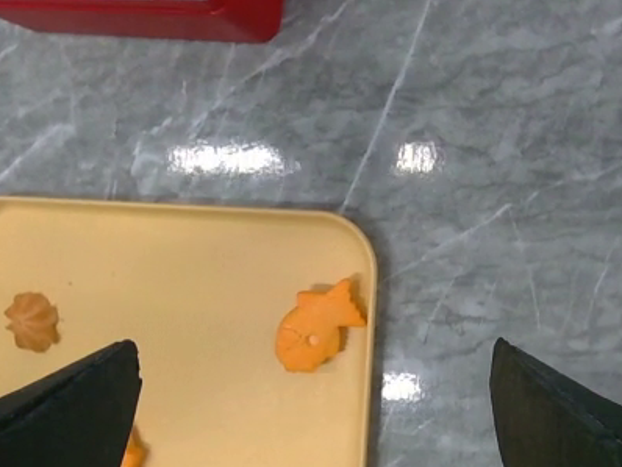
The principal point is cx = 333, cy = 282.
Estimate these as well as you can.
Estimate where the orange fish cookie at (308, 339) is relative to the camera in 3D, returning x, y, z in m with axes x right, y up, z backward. (-0.013, -0.033, -0.351)
